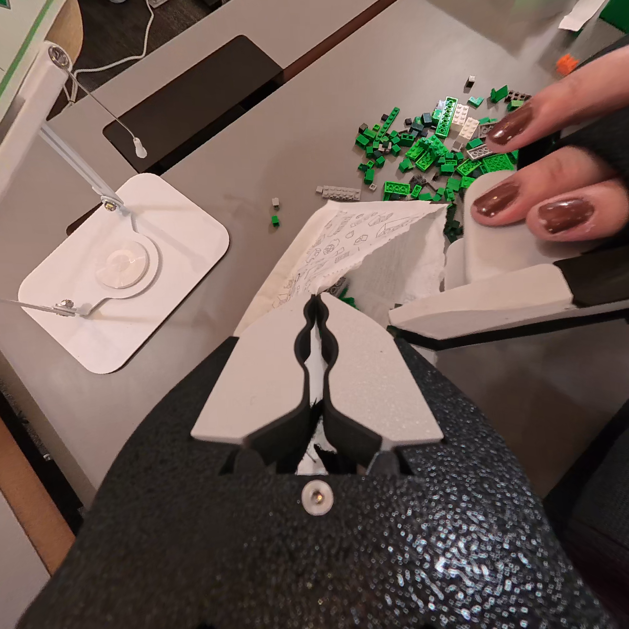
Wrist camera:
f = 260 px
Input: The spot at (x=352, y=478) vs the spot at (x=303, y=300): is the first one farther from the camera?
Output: No.
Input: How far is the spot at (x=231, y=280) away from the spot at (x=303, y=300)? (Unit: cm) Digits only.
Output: 22.9
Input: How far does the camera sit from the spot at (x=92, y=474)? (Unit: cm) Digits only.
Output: 28.0
